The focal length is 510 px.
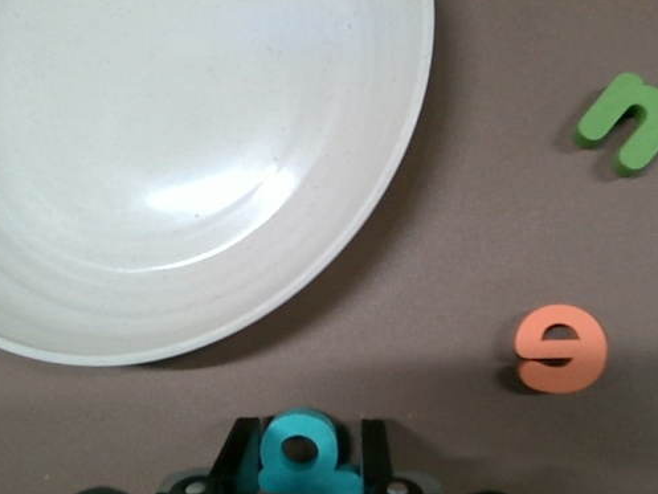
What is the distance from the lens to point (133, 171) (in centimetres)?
18.0

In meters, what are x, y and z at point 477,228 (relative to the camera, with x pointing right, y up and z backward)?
(0.047, 0.006, -0.161)

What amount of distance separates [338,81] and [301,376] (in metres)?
0.096

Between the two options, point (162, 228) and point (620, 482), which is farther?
point (162, 228)

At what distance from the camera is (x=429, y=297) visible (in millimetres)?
161

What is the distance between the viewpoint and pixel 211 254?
169 millimetres

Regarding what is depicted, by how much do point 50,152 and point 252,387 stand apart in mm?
110

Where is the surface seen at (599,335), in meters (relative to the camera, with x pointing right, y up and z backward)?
(0.078, -0.025, -0.143)

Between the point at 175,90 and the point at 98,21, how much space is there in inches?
1.66

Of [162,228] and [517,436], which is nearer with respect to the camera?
[517,436]

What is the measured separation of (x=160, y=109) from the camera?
18.1cm

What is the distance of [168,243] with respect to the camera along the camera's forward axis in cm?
17.3

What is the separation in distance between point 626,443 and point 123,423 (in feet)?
0.525

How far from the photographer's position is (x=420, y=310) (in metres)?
0.161

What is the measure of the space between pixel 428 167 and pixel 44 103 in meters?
0.139

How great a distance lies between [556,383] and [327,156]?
3.79 inches

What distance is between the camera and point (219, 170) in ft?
0.571

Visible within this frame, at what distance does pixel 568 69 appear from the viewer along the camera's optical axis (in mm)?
163

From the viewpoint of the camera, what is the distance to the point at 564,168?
15.9 centimetres

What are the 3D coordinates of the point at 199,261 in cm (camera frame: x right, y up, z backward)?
(-4.2, -0.5, -16.9)

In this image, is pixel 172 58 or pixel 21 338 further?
pixel 172 58
